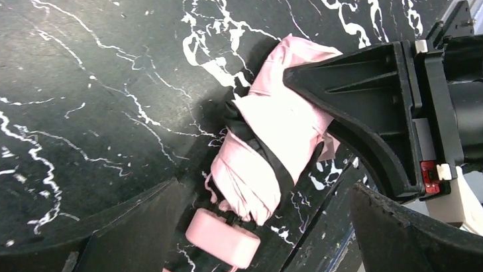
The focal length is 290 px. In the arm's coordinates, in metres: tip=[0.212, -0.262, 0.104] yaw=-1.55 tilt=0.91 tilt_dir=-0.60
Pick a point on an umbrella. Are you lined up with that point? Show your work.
Umbrella: pixel (262, 140)
Going straight down, the gripper lands at: (192, 156)
Offset right in the image ≈ 0.027 m
Offset up in the image ≈ 0.015 m
Image right, in the arm's axes = (cos(yaw), sin(yaw)) = (cos(-1.55), sin(-1.55)) = (0.021, -1.000)
Image up, in the arm's axes = (-sin(yaw), cos(yaw)) = (1.000, 0.021)
Move = offset right × image right + offset up × image up = 0.027 × (0.021, -1.000) + 0.015 × (1.000, 0.021) = (0.016, -0.027) m
Target = tip + move = (0.212, -0.262) + (0.016, -0.027) = (0.228, -0.289) m
Distance to move = √(0.016² + (-0.027)²) = 0.031 m
Lined up (within 0.02 m)? 0.031 ≥ 0.02, so no
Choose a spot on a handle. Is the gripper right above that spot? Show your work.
Handle: pixel (222, 237)
Going straight down, the gripper lands at: (192, 156)
Offset right in the image ≈ 0.006 m
Offset up in the image ≈ -0.055 m
Image right, in the arm's axes = (cos(yaw), sin(yaw)) = (cos(-1.55), sin(-1.55)) = (0.021, -1.000)
Image up, in the arm's axes = (-sin(yaw), cos(yaw)) = (1.000, 0.021)
Move = offset right × image right + offset up × image up = 0.006 × (0.021, -1.000) + (-0.055) × (1.000, 0.021) = (-0.055, -0.007) m
Target = tip + move = (0.212, -0.262) + (-0.055, -0.007) = (0.157, -0.269) m
Distance to move = √((-0.055)² + (-0.007)²) = 0.055 m
Lined up (within 0.02 m)? 0.055 ≥ 0.02, so no
